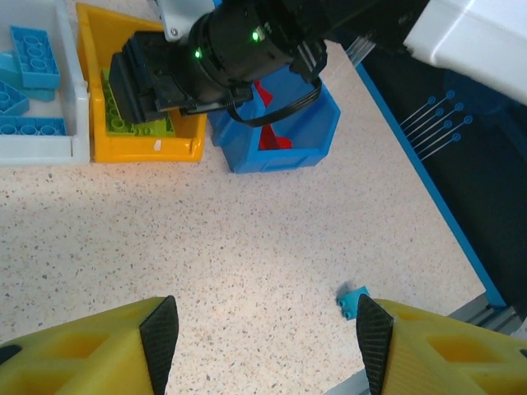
quick one: does the blue bin @ [280, 151] move right or left to get to the white bin @ [49, 148]?
Answer: left
In camera depth, does carrying the blue bin @ [280, 151] to the white bin @ [49, 148] take it farther from the lens or closer to the lens?
Answer: closer
